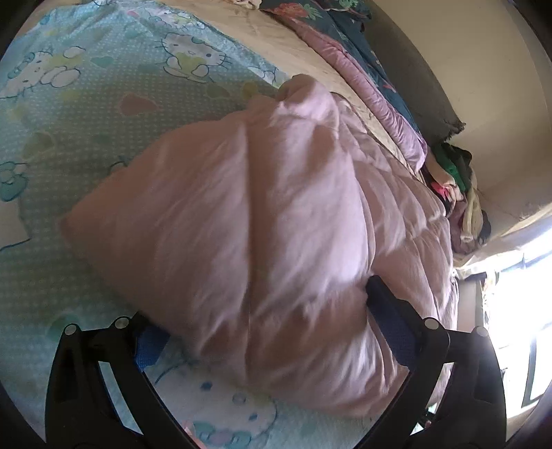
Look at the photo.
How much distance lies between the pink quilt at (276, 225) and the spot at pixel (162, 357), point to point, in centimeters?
about 9.8 centimeters
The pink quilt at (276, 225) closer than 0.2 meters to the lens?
yes
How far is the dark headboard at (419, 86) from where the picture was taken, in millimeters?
about 1164 millimeters
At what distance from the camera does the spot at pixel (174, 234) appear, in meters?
about 0.064 meters
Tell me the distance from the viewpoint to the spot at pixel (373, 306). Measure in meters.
about 0.089 meters
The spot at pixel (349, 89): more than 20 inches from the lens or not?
yes
